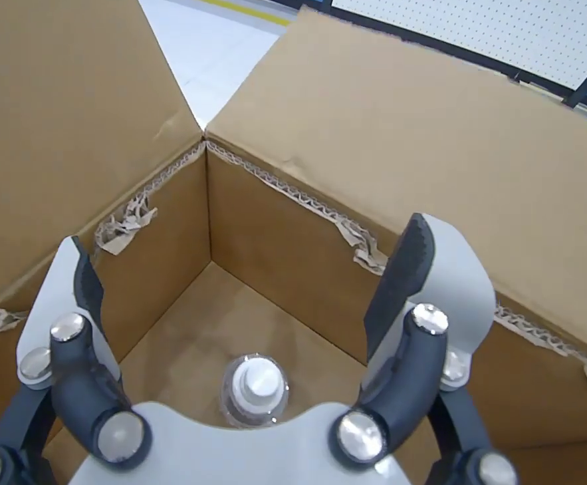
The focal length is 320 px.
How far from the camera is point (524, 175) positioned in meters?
0.20

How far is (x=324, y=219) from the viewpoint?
0.631 feet

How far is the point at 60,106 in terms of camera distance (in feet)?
0.40

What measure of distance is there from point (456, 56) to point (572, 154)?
2062 mm

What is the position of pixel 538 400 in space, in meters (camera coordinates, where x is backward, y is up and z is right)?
(-0.203, -0.091, 0.140)

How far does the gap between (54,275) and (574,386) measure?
242 mm

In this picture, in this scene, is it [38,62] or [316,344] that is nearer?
[38,62]

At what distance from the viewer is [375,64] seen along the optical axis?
235 mm

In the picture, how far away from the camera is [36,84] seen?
0.11 metres

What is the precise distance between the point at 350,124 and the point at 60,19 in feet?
0.55

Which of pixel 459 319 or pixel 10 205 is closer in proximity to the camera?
pixel 459 319

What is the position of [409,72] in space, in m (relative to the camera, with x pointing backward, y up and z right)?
(-0.234, 0.123, 0.087)

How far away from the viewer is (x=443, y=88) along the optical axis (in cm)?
22.8

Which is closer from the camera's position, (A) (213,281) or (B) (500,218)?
(B) (500,218)

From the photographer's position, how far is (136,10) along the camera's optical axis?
142 millimetres

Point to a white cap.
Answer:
(253,385)

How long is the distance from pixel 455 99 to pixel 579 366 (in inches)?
6.65

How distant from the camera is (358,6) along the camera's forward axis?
178.3cm

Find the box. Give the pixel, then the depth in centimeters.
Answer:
(372, 152), 20.3 centimeters
